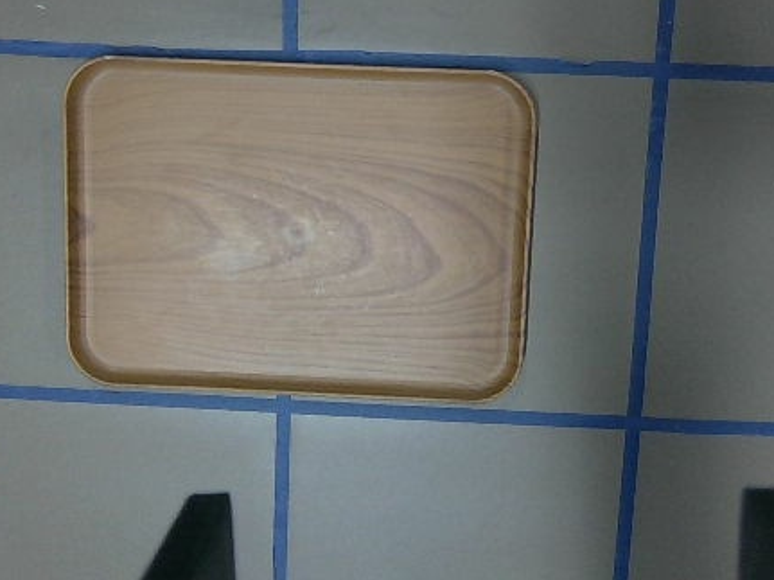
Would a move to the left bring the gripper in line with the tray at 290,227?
yes
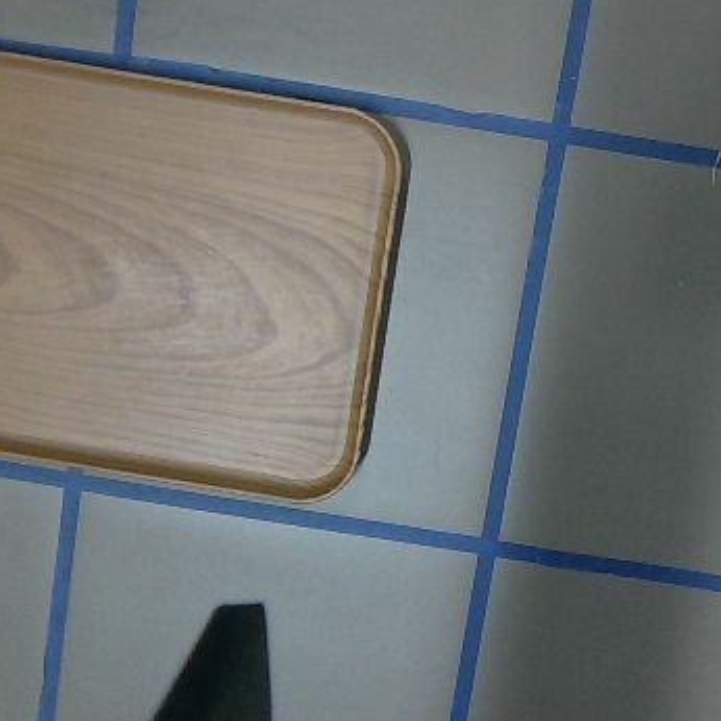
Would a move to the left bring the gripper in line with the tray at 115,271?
yes
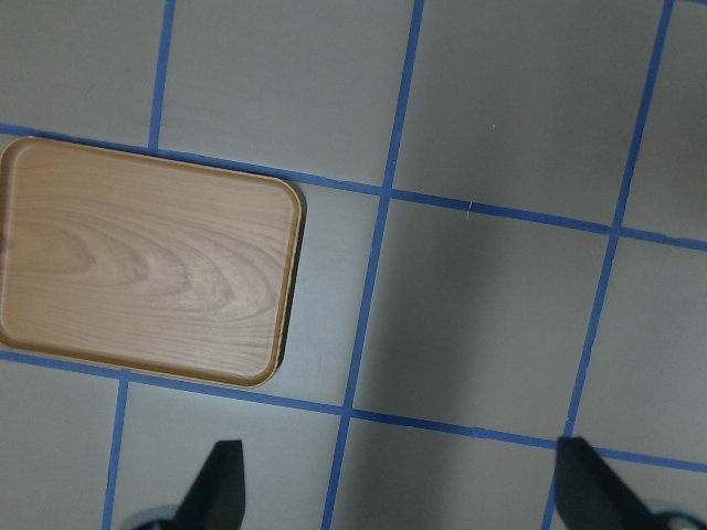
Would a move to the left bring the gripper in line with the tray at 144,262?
yes
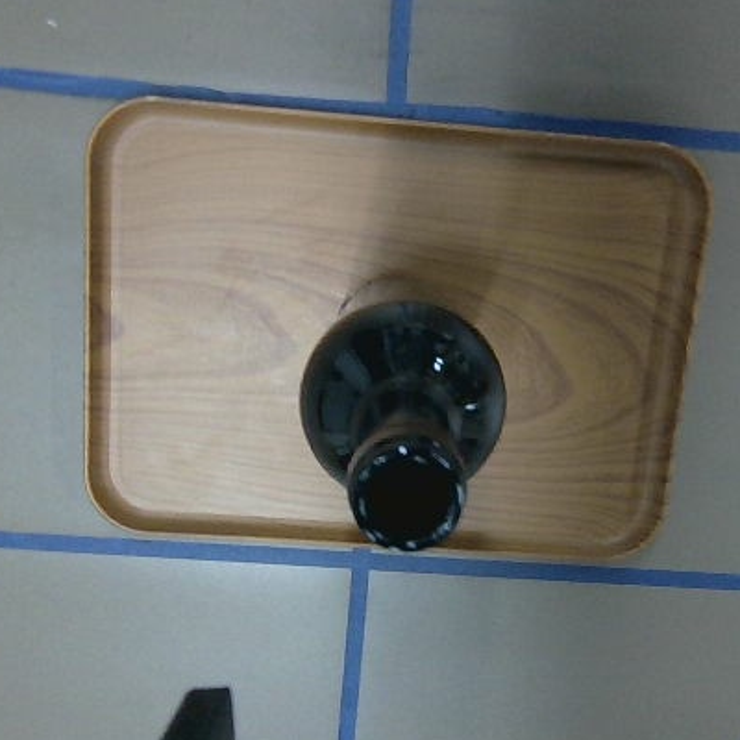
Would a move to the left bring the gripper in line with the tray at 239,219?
yes
